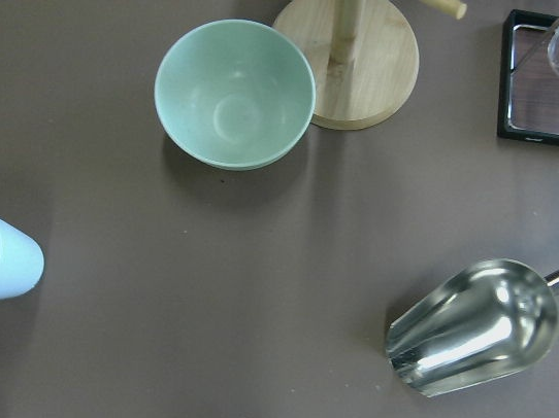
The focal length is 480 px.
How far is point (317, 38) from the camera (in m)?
0.467
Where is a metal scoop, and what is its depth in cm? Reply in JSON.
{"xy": [472, 326], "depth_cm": 41.0}
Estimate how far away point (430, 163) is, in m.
0.463
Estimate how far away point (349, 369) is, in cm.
42.7
